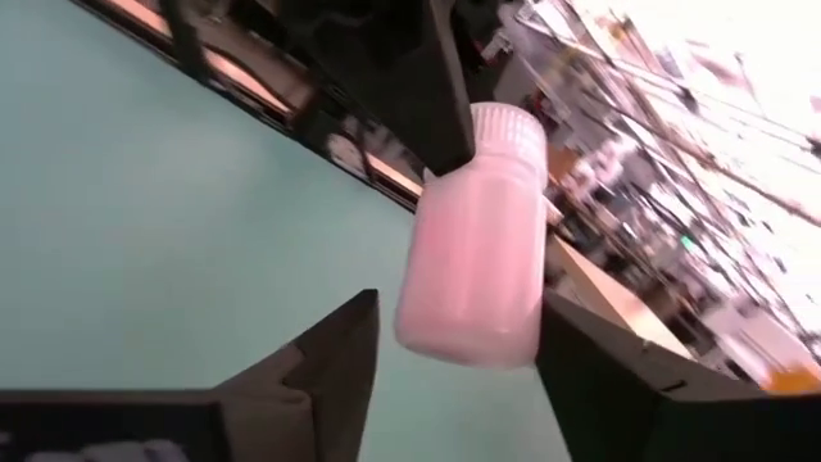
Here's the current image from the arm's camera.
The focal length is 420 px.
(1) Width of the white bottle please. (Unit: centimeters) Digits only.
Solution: 3.3
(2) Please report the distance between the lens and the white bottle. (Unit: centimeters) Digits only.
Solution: 9.4
